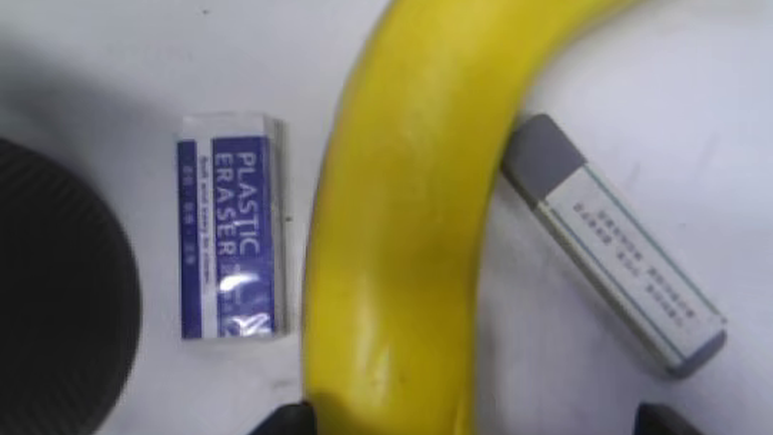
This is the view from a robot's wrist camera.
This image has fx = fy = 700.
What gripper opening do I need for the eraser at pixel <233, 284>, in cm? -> 2.1 cm
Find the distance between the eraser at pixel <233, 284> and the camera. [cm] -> Somewhere near 15.1 cm.
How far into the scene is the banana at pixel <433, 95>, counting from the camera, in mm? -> Roughly 131 mm from the viewpoint.
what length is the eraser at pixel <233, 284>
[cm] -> I'd guess 5.0 cm.
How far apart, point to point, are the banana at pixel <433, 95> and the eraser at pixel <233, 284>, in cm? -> Around 6.0 cm, point to point.
